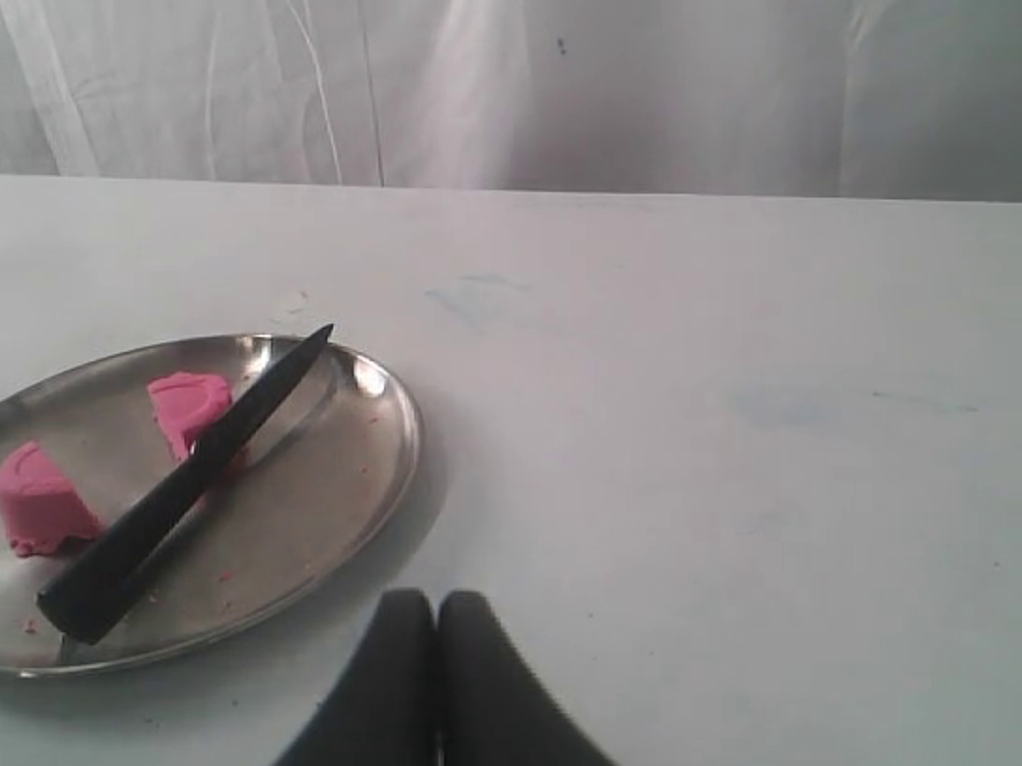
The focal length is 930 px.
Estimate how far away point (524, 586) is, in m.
0.365
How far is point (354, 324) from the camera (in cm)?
57.5
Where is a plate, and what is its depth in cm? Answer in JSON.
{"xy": [330, 465], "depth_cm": 43.9}
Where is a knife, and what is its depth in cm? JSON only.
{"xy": [83, 601], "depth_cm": 35.0}
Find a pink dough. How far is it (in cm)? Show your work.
Pixel: (40, 507)
Edges: (7, 529), (70, 482)
Apparent span = √((70 - 7)² + (529 - 482)²) = 79 px
Real span ≈ 3.4 cm
Distance from the camera = focal length × real span / apparent span = 930 × 3.4 / 79 = 40.0 cm
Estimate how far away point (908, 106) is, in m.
0.639
